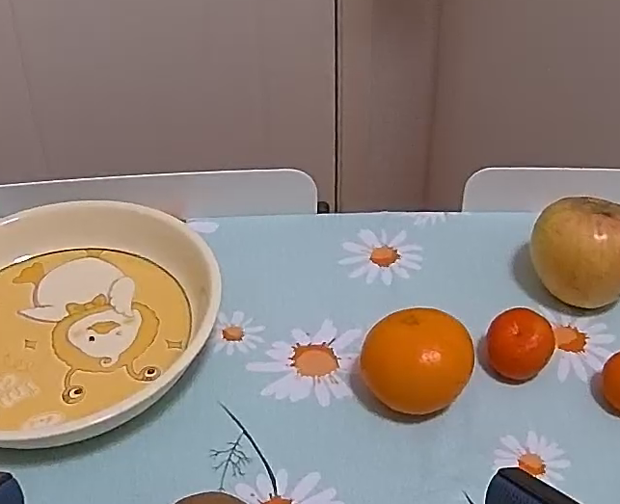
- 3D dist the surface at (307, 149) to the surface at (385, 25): 31 cm.
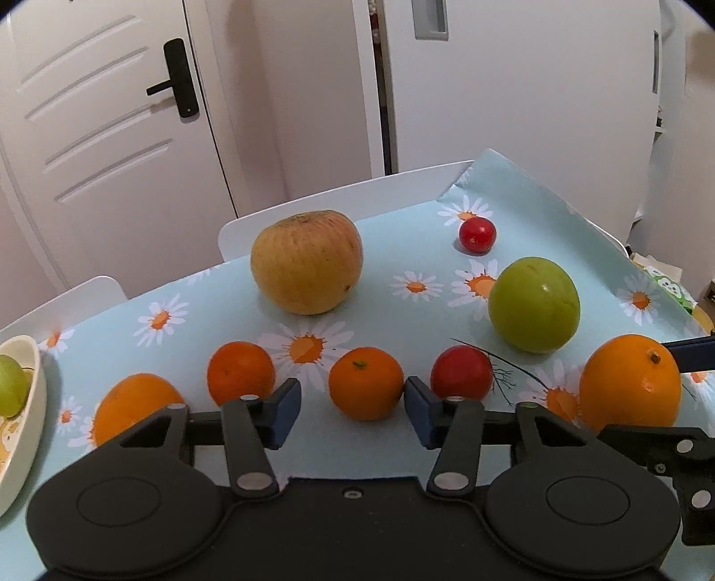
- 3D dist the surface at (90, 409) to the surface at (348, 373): 20 cm.
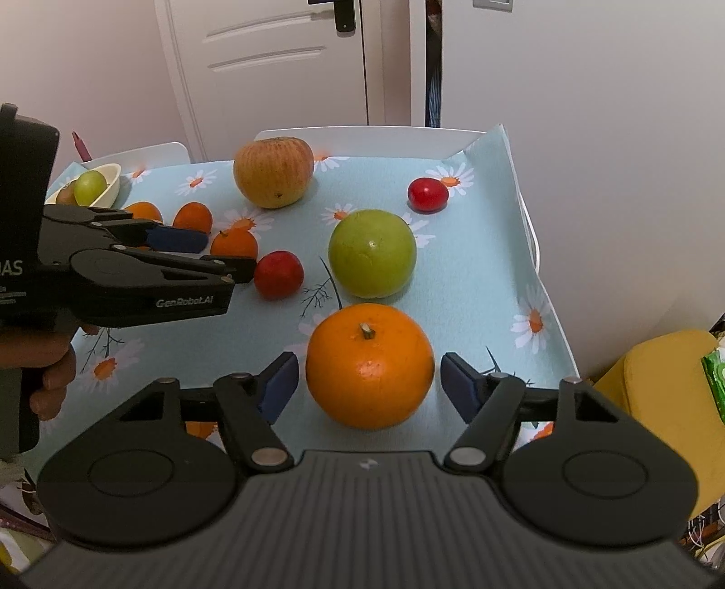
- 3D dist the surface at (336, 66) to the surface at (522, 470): 127 cm.
